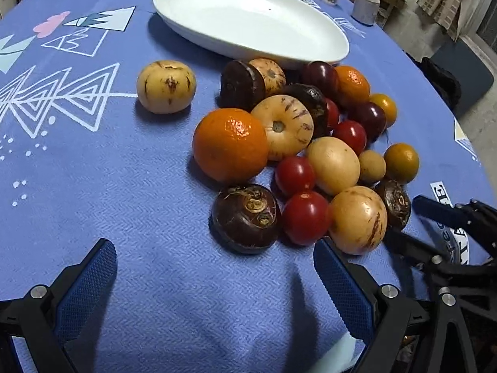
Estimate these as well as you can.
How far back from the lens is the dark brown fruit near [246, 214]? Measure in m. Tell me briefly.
The estimated depth of the dark brown fruit near [246, 214] from the camera is 0.124 m.
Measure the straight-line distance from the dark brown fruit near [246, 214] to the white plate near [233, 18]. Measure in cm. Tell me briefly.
From the dark brown fruit near [246, 214] to the white plate near [233, 18] it is 28.0 cm.
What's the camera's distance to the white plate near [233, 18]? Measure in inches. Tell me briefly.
The z-distance from the camera to the white plate near [233, 18] is 11.3 in.
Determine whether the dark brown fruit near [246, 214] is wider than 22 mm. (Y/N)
Y
